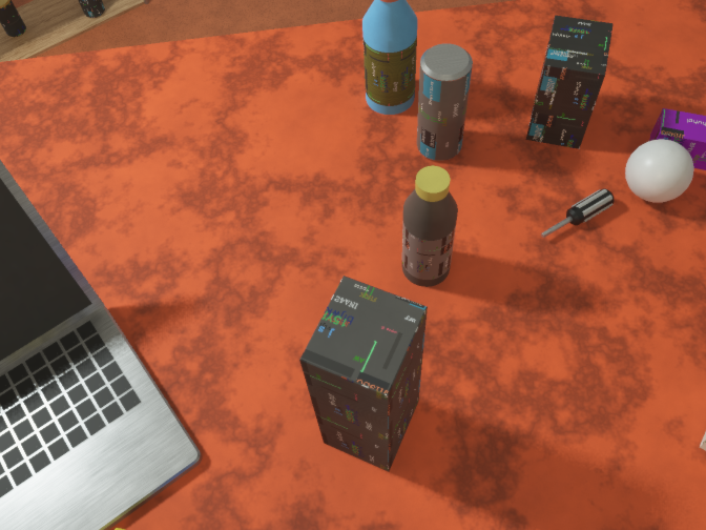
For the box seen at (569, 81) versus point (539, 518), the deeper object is the box seen at (569, 81).
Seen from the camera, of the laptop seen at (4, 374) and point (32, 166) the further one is point (32, 166).
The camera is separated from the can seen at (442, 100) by 73 cm.
